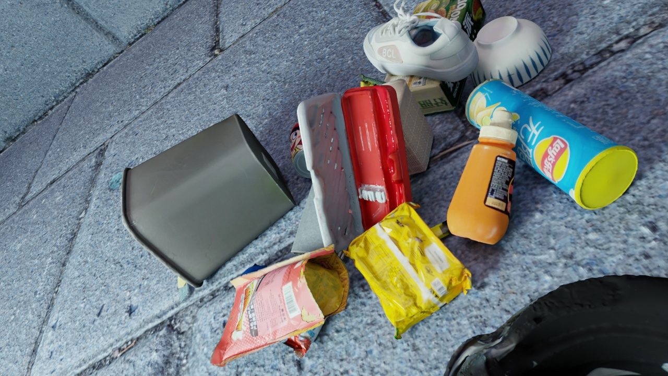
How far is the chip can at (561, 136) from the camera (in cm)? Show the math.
Edges: (465, 103), (627, 189)
Actual size across the line of sight ~ 21.3 cm
Apparent size = sqrt((627 - 465)**2 + (189 - 103)**2) = 183 px
Focal length ~ 480 px
Distance from the camera = focal length * actual size / apparent size = 480 * 21.3 / 183 = 55.9 cm
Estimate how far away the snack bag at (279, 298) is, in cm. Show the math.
Edges: (216, 345), (348, 291)
Actual size across the line of sight ~ 18.4 cm
Apparent size = sqrt((348 - 216)**2 + (345 - 291)**2) = 143 px
Distance from the camera = focal length * actual size / apparent size = 480 * 18.4 / 143 = 61.8 cm
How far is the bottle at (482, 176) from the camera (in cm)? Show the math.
Edges: (506, 110), (471, 240)
Actual size across the line of sight ~ 15.1 cm
Apparent size = sqrt((506 - 471)**2 + (240 - 110)**2) = 135 px
Distance from the camera = focal length * actual size / apparent size = 480 * 15.1 / 135 = 53.7 cm
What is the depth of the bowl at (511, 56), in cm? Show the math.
Edges: (476, 48), (551, 48)
Actual size across the line of sight ~ 10.9 cm
Apparent size = 551 - 476 = 75 px
Distance from the camera = focal length * actual size / apparent size = 480 * 10.9 / 75 = 69.8 cm
